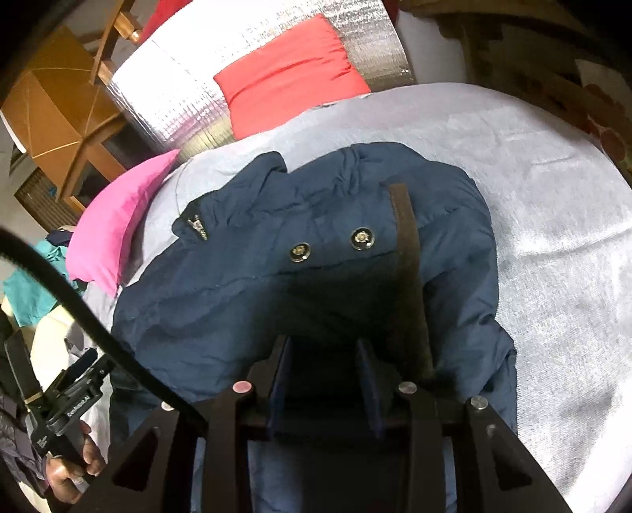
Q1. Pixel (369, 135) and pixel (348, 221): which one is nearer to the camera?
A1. pixel (348, 221)

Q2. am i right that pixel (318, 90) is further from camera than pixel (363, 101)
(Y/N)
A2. Y

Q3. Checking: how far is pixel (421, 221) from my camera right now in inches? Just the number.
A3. 5.2

